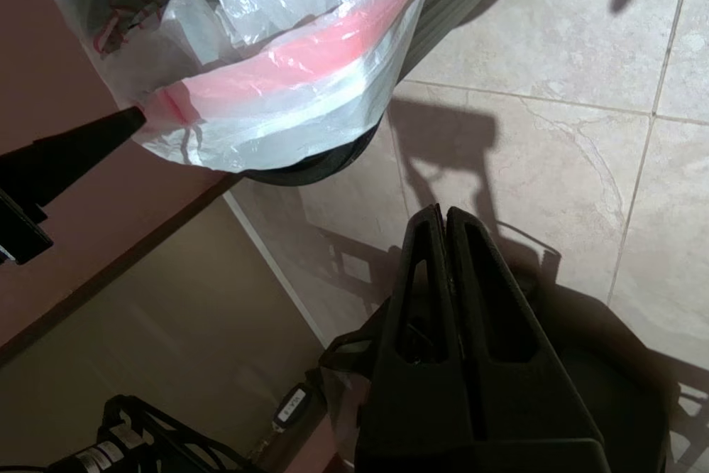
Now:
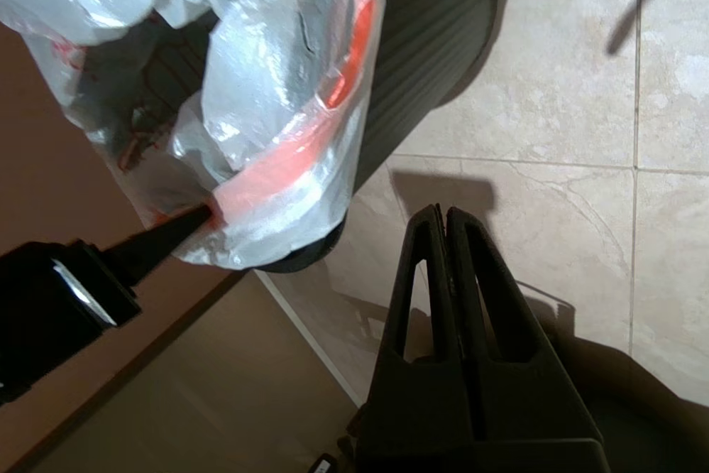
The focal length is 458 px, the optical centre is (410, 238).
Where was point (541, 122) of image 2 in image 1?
[563, 56]
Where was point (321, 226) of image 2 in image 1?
[352, 128]
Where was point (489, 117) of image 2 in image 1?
[507, 45]
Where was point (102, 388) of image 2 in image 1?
[58, 305]
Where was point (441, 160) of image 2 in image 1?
[445, 89]
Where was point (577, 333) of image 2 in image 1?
[558, 280]
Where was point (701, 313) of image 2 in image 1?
[687, 268]
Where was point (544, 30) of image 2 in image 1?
out of view
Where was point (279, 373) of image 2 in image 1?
[242, 304]
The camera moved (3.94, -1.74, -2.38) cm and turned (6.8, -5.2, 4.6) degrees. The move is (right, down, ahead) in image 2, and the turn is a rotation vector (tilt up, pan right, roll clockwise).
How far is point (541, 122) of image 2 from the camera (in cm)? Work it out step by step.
Match in image 1: (563, 56)
Lens distortion: small
Without the rotation = (563, 56) rotated by (-6.8, 5.2, -4.6) degrees = (590, 98)
Parallax in x = 590 - 541 = 49 px
Pixels from centre = 590 - 410 = 180 px
Depth = (focal length * move right - pixels from centre * move ahead) / parallax = (458 * 3.94 - 180 * (-2.38)) / 49 = (1804.52 - (-428.4)) / 49 = 2232.92 / 49 = 45.6 cm
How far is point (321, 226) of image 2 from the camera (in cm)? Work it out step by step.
Match in image 1: (352, 128)
Lens distortion: small
Without the rotation = (352, 128) rotated by (-6.8, 5.2, -4.6) degrees = (388, 188)
Parallax in x = 388 - 321 = 67 px
Pixels from centre = 388 - 410 = -22 px
Depth = (focal length * move right - pixels from centre * move ahead) / parallax = (458 * 3.94 - (-22) * (-2.38)) / 67 = (1804.52 - 52.36) / 67 = 1752.16 / 67 = 26.2 cm
